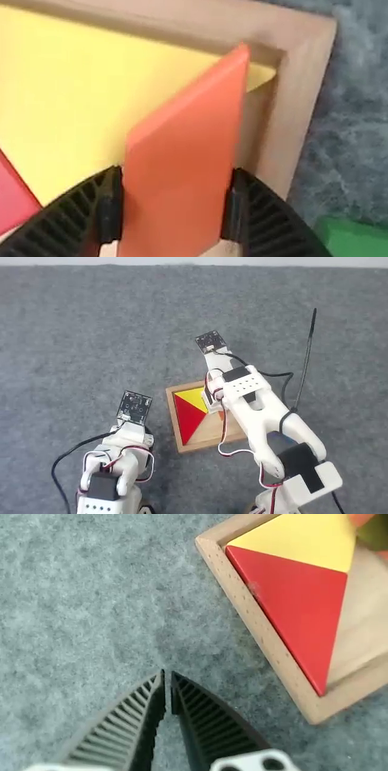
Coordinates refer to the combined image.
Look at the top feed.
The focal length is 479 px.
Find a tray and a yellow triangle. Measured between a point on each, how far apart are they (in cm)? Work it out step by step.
Tray: at (301, 95), depth: about 12.0 cm
Yellow triangle: at (53, 79), depth: about 12.3 cm
Difference across the image: about 6.3 cm
Depth difference = 12.3 - 12.0 = 0.3 cm
Total distance = sqrt(difference across the image^2 + depth difference^2) = sqrt(6.3^2 + 0.3^2) = 6.3 cm
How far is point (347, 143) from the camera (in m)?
0.132
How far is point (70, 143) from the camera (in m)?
0.128
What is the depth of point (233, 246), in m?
0.136
